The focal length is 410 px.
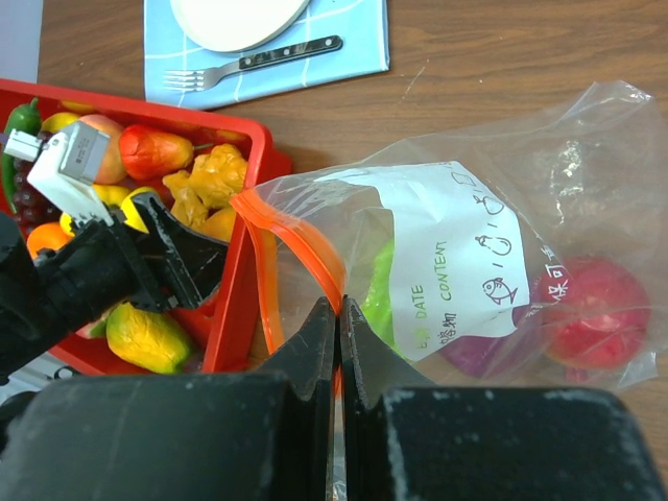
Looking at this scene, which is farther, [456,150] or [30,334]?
[456,150]

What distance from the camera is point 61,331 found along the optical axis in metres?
0.284

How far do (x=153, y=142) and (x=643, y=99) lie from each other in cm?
44.6

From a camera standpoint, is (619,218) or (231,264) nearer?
(619,218)

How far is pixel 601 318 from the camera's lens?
27.1cm

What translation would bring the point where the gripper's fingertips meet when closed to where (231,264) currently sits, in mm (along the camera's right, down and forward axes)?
(-95, -11, 207)

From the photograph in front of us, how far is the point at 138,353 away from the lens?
42.2 centimetres

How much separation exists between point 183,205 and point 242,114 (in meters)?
0.118

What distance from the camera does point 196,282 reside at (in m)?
0.350

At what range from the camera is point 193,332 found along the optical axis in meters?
0.462

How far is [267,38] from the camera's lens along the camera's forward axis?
1.373 feet

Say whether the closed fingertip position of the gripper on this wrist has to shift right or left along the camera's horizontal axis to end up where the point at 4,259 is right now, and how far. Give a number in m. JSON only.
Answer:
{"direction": "left", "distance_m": 0.181}

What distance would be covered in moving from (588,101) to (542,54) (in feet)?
0.175

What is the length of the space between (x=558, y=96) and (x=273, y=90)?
0.265m

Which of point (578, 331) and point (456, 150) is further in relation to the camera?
point (456, 150)

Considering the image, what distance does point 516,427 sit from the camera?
31mm

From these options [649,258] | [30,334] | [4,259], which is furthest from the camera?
[649,258]

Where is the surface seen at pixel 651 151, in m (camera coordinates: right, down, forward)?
(0.227, -0.077, 0.297)

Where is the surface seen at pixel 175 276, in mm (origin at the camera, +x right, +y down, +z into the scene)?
(-132, 15, 325)

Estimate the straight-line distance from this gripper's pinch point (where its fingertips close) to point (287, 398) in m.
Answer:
0.112

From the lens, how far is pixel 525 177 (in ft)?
1.063

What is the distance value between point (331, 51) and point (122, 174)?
11.00 inches

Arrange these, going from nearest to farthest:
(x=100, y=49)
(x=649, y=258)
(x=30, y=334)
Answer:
(x=30, y=334) < (x=649, y=258) < (x=100, y=49)

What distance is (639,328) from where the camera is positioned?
0.888ft

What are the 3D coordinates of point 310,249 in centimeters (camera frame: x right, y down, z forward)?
(-1.0, -0.2, 12.7)

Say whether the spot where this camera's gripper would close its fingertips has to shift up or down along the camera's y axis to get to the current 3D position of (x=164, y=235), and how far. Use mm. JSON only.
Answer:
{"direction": "up", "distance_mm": 35}
